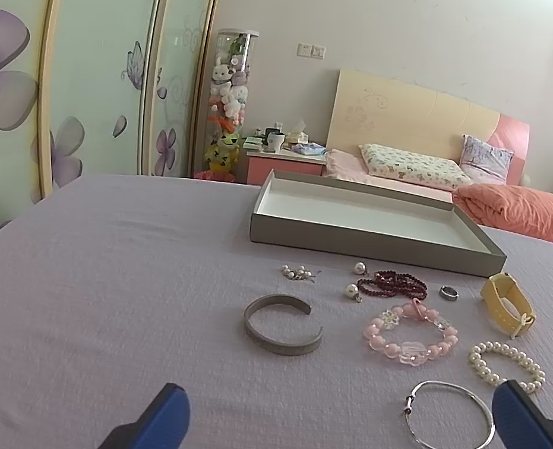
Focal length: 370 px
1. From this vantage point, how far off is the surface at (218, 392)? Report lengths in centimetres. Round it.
The surface at (218, 392) sits about 22 cm away.
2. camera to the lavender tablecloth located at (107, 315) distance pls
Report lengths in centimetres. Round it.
That's 28 cm.
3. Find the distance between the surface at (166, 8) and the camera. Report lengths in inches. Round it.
Looks like 53 in.
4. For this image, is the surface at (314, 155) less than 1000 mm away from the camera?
no
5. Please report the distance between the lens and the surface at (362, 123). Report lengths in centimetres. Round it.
About 229 cm from the camera.
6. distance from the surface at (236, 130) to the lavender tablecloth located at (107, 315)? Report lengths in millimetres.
Around 2088 mm.
